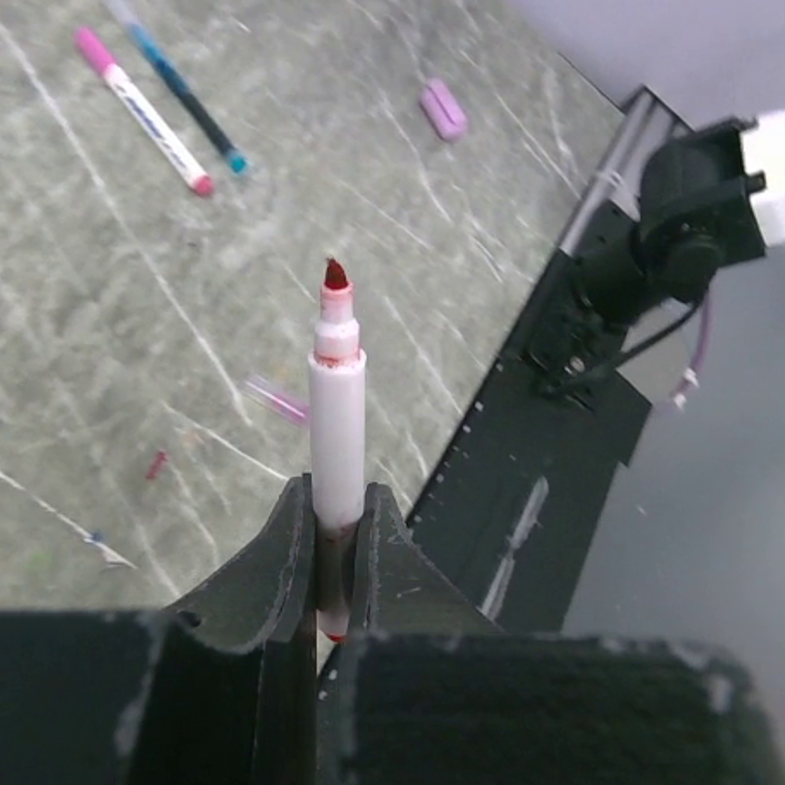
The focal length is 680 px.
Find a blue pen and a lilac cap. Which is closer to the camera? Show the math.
Blue pen: pixel (162, 64), depth ≈ 42.3 cm
Lilac cap: pixel (441, 107), depth ≈ 51.2 cm
Comparison: 42.3 < 51.2
Answer: blue pen
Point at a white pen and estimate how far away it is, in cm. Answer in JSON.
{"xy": [338, 362], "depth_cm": 10.0}
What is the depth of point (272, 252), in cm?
41.7
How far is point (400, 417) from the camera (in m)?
0.42
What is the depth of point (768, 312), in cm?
63.5
